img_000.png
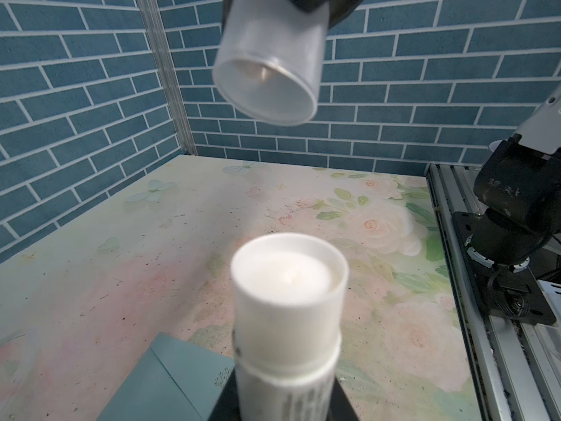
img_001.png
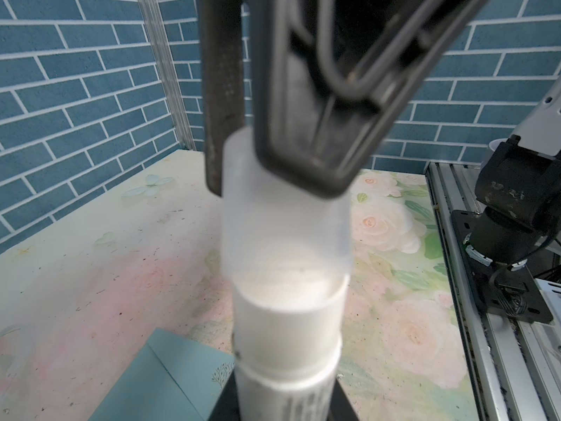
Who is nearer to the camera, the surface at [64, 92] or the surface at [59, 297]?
the surface at [59, 297]

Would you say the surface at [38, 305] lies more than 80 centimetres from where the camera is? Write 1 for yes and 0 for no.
0

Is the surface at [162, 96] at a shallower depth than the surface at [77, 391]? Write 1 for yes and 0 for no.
0

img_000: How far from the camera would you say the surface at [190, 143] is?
approximately 80.2 centimetres

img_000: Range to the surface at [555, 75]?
approximately 45.5 centimetres

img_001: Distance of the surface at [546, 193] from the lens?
approximately 24.0 centimetres

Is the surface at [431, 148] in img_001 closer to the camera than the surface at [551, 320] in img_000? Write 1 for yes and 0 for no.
0

